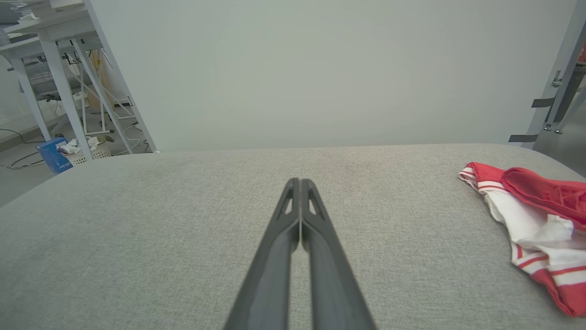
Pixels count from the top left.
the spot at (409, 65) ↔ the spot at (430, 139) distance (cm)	21.0
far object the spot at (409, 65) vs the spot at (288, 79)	spot at (288, 79)
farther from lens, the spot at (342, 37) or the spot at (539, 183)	spot at (342, 37)
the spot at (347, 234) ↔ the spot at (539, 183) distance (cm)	22.3
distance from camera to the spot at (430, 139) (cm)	61.3
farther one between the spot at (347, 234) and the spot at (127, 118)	spot at (127, 118)
